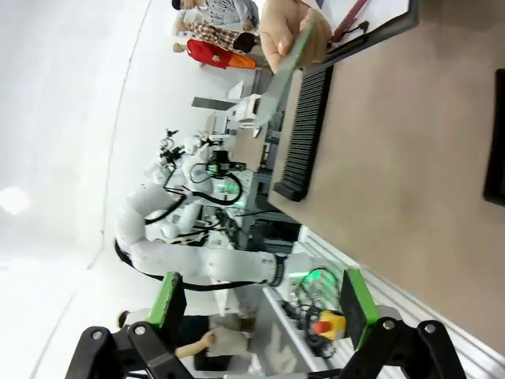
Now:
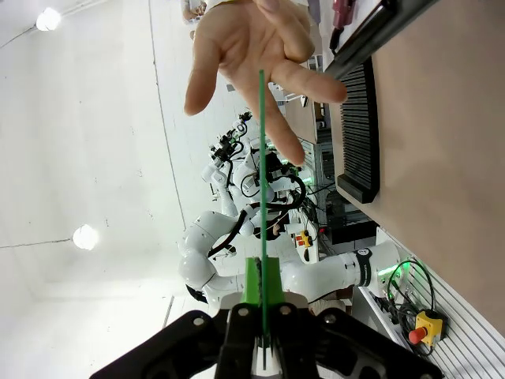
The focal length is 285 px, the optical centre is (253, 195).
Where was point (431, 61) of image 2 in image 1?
[371, 94]
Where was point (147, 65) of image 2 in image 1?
[123, 60]
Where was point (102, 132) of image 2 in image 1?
[57, 108]
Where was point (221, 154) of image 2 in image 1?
[168, 155]
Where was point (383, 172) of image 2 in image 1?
[315, 178]
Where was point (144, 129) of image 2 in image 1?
[97, 120]
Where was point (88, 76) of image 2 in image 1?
[67, 49]
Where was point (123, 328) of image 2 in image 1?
[21, 305]
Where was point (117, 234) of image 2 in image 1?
[38, 213]
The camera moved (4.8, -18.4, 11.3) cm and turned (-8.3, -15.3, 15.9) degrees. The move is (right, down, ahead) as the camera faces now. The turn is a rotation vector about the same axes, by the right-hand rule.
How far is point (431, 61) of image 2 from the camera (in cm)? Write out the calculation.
Same point in image 1: (371, 94)
Lens distortion: too large to triangulate
Estimated depth ≈ 36.0 cm
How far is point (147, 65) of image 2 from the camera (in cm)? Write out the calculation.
Same point in image 1: (123, 60)
Lens distortion: too large to triangulate
Estimated depth ≈ 440.5 cm
